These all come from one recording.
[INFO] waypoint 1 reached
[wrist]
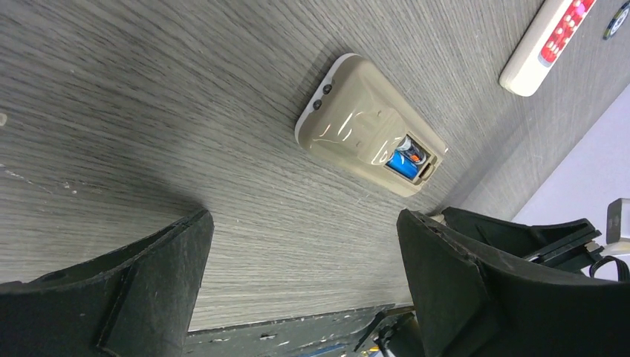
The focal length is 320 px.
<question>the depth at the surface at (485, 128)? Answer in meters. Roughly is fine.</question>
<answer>0.30 m</answer>
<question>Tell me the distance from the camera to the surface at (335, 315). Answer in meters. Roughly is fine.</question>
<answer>0.33 m</answer>
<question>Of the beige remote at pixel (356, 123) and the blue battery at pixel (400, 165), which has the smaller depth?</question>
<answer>the beige remote</answer>
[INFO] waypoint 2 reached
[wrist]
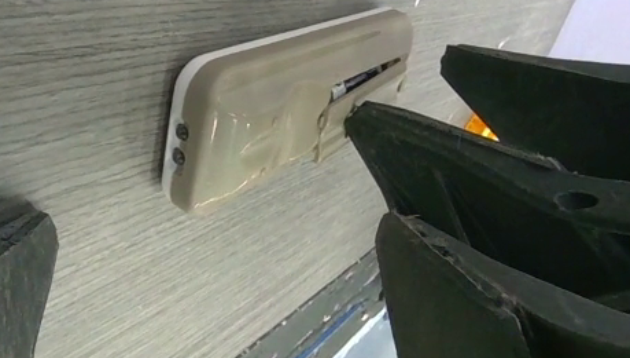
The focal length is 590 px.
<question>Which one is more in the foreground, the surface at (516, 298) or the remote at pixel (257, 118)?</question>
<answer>the surface at (516, 298)</answer>
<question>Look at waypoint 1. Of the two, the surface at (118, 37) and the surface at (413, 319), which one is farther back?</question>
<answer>the surface at (413, 319)</answer>
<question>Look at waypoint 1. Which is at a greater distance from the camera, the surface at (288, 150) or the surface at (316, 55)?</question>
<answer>the surface at (288, 150)</answer>
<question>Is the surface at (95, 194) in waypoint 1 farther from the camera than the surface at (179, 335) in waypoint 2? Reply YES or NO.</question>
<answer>NO</answer>
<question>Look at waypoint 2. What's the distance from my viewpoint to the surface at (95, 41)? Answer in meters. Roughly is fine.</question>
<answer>0.13 m</answer>
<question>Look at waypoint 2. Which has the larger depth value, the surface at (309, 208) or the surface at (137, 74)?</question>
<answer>the surface at (309, 208)</answer>
